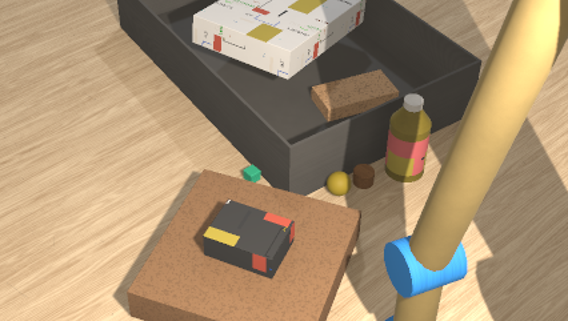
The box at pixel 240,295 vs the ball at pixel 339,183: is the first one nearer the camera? yes
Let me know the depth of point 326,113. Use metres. 1.5
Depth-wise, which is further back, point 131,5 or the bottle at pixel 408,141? point 131,5
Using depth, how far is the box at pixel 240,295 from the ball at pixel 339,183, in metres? 0.3
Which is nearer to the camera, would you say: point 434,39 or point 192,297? point 192,297
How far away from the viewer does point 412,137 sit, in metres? 1.3
